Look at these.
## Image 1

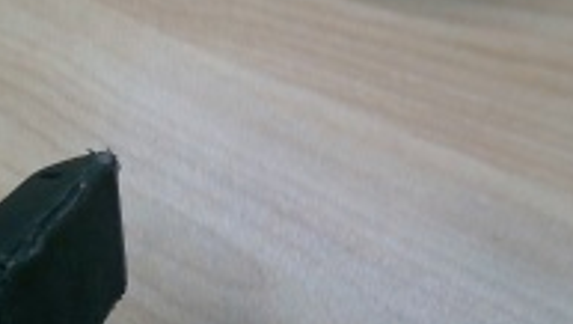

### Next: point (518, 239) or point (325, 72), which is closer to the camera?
Point (518, 239)

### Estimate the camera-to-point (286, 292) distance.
Approximately 12.4 cm

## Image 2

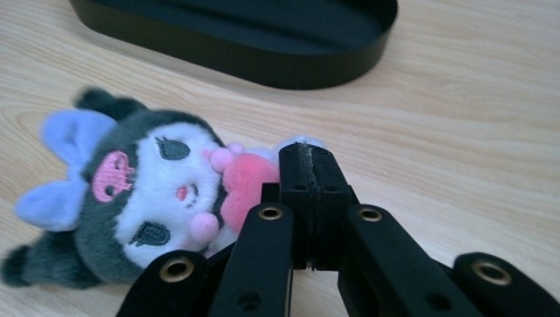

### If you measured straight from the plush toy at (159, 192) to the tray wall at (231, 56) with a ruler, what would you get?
Approximately 12.0 cm

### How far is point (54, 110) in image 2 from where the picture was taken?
Approximately 18.8 cm

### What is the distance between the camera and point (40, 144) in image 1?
Approximately 14.1 cm

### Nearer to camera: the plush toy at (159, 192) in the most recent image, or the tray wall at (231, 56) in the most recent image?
The plush toy

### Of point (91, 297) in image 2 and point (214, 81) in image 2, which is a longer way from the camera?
Point (214, 81) in image 2

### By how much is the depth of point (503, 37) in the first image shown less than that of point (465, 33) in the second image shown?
9.0 cm

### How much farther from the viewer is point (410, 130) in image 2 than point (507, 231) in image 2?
Approximately 3.9 cm

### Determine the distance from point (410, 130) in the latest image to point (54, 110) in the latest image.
Approximately 23.3 cm

